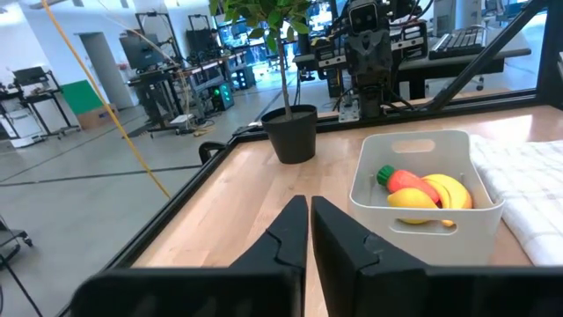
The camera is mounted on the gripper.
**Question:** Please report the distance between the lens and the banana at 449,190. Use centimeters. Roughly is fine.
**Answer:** 35 cm

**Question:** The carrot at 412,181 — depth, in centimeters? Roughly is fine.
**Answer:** 37 cm

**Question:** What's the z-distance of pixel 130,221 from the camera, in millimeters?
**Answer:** 2228 mm

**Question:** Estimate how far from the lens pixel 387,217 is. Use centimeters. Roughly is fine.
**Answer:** 27 cm

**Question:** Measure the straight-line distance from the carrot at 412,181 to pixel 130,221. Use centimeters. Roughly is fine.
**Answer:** 235 cm

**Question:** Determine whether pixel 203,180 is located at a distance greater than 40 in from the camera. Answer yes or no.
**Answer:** No

